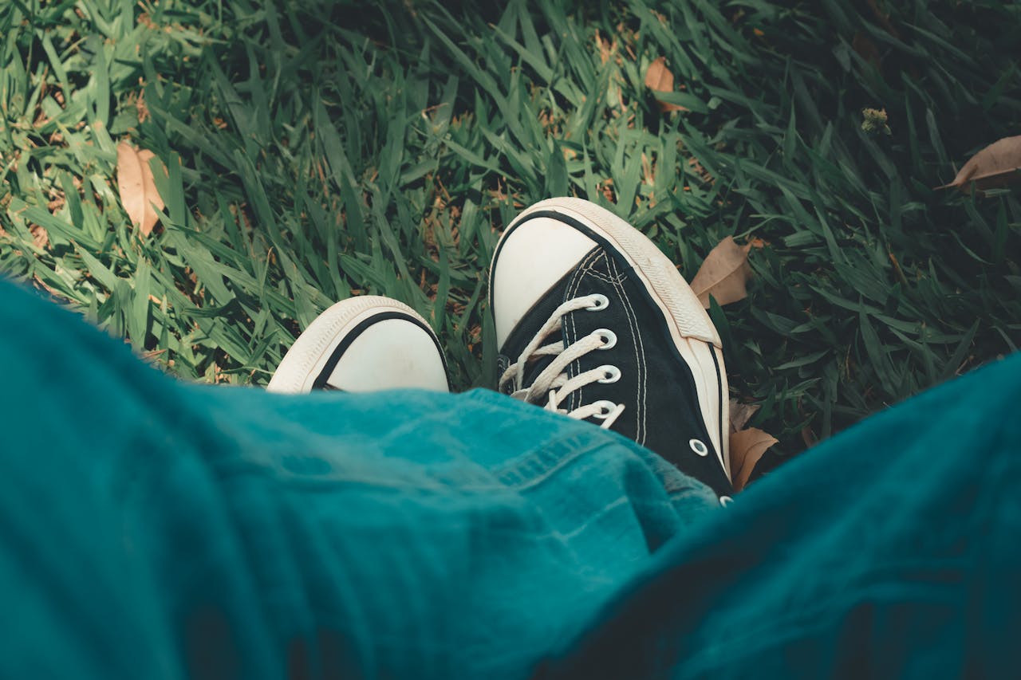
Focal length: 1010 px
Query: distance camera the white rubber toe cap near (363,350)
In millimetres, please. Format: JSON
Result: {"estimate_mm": 507}
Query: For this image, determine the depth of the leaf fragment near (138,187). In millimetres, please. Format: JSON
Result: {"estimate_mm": 542}
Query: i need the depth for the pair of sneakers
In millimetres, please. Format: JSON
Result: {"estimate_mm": 546}
